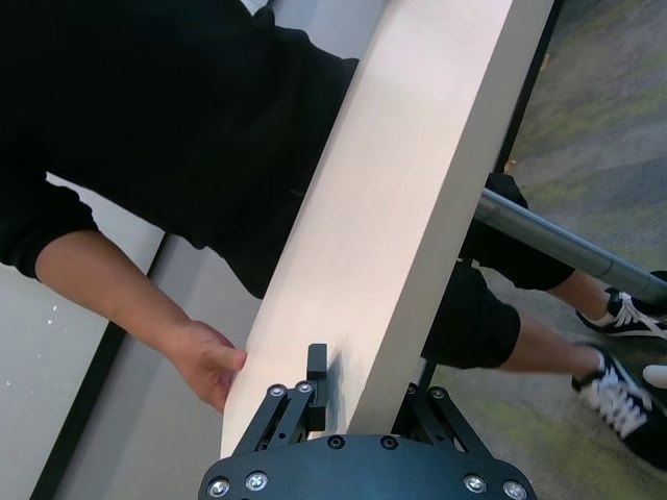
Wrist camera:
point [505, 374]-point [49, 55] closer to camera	point [49, 55]
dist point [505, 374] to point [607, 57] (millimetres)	1014
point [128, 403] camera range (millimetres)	1168
